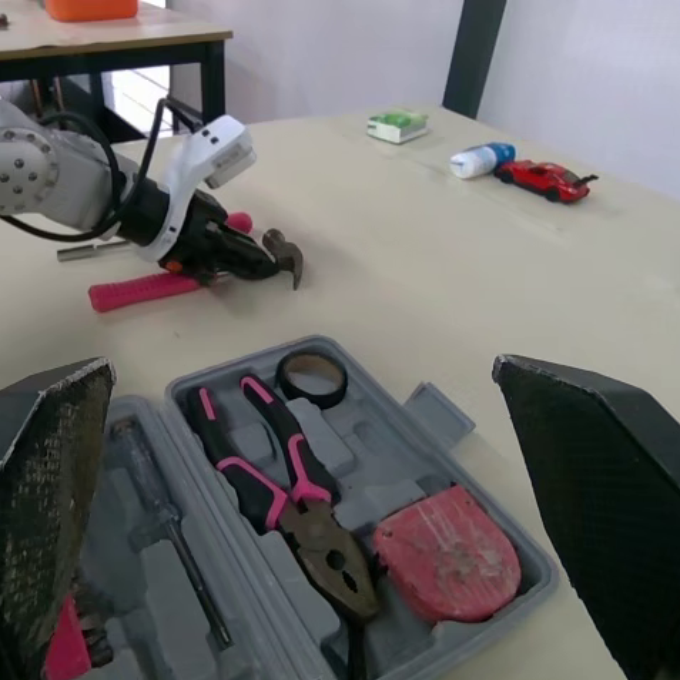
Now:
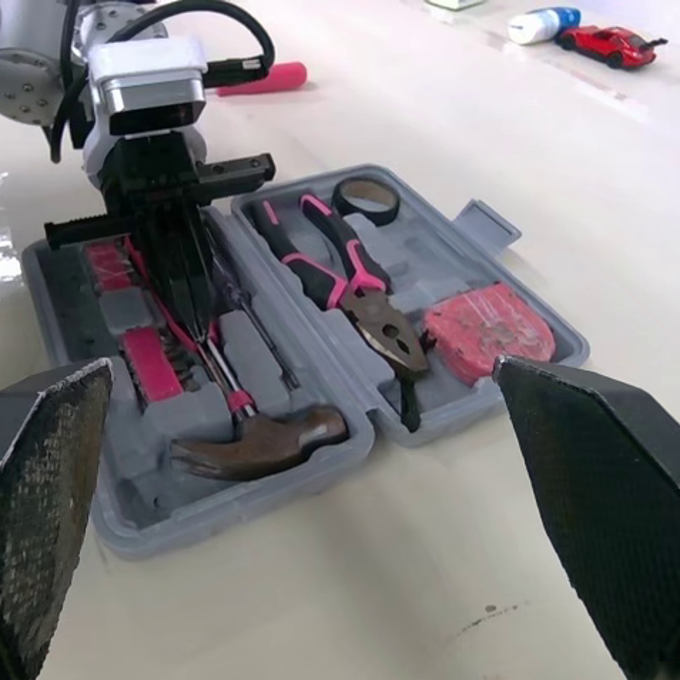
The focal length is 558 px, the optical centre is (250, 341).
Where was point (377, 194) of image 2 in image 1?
[323, 369]
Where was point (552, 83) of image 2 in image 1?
[495, 219]
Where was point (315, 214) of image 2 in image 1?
[256, 401]
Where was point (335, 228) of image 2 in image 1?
[277, 420]
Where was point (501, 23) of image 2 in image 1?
[442, 157]
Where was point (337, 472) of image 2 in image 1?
out of view
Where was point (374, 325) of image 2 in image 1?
[317, 553]
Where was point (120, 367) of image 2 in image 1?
hidden
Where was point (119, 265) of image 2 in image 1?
hidden
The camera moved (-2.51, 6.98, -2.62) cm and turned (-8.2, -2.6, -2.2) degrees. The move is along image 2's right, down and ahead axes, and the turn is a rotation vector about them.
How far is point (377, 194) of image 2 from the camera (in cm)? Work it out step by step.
In image 1: (323, 369)
Lens distortion: small
Without the rotation = (323, 369) rotated by (8.2, 2.6, 2.2) degrees = (350, 292)
Shift in y = 292 - 194 = 98 px
Pixels from centre = 292 - 341 = -49 px
Depth = (focal length * move down - pixels from centre * move ahead) / shift = (558 * 6.98 - (-49) * (-2.62)) / 98 = (3894.84 - 128.38) / 98 = 3766.46 / 98 = 38.4 cm
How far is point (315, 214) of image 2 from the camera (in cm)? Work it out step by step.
In image 1: (256, 401)
Lens distortion: small
Without the rotation = (256, 401) rotated by (8.2, 2.6, 2.2) degrees = (281, 322)
Shift in y = 322 - 214 = 108 px
Pixels from centre = 322 - 341 = -19 px
Depth = (focal length * move down - pixels from centre * move ahead) / shift = (558 * 6.98 - (-19) * (-2.62)) / 108 = (3894.84 - 49.78) / 108 = 3845.06 / 108 = 35.6 cm
